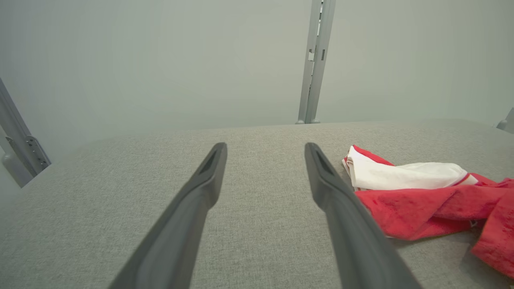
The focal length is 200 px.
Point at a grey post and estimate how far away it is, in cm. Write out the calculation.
Pixel: (318, 60)
Opposite edges: (305, 60), (325, 63)
Size in pixels = √((325 - 305)² + (63 - 60)²) = 20 px
True size ≈ 7.2 cm
Distance from the camera = focal length · true size / size in pixels = 200 · 7.2 / 20 = 72.0 cm
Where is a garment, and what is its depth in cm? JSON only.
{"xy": [422, 197], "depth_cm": 18.9}
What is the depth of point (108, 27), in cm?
53.9
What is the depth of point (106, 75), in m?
0.599
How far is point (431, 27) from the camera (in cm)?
65.7
